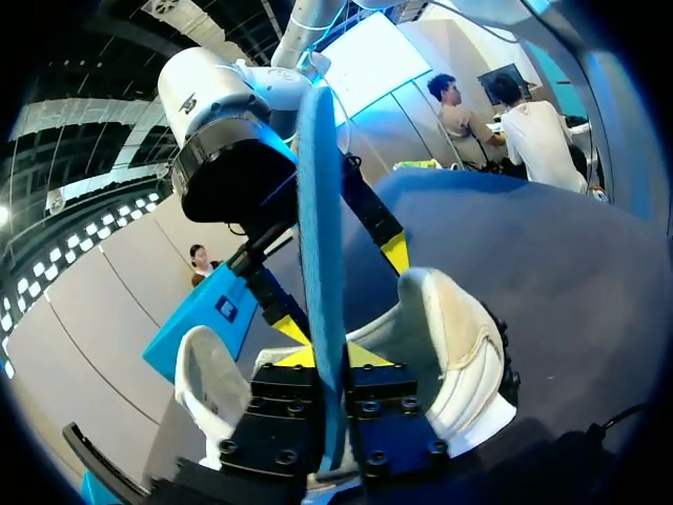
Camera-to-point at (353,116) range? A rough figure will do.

approximately 1630 mm

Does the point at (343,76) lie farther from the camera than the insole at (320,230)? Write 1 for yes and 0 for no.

1

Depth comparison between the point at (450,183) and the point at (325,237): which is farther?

the point at (450,183)

